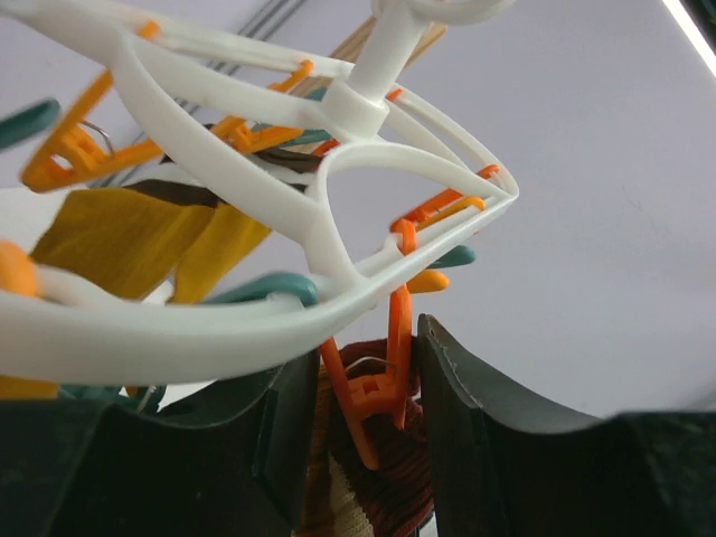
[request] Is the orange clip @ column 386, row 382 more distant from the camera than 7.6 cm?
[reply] Yes.
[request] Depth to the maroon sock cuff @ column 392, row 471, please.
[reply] Around 12.9 cm.
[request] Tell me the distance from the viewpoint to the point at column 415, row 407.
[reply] Around 13.3 cm.
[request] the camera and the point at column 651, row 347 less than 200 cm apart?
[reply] Yes.
